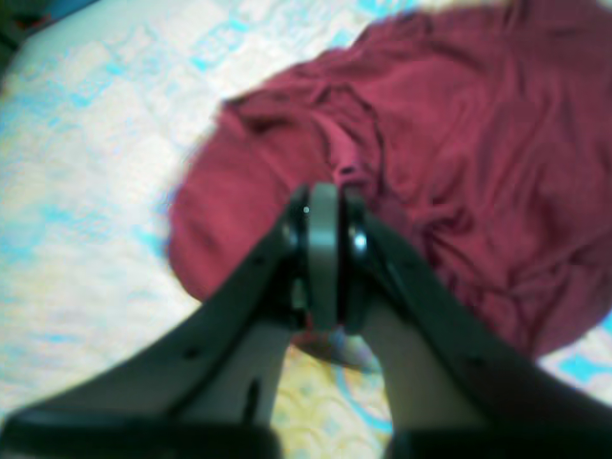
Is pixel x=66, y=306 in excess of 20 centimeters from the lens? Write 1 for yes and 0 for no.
1

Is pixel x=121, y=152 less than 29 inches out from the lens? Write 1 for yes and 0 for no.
1

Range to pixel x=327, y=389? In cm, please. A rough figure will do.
It's roughly 23 centimeters from the lens.

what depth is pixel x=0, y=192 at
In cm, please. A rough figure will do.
54 centimeters from the camera.

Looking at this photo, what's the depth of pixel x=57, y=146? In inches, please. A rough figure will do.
21 inches from the camera.

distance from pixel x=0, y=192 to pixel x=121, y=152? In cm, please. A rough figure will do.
Around 23 centimeters, point to point.

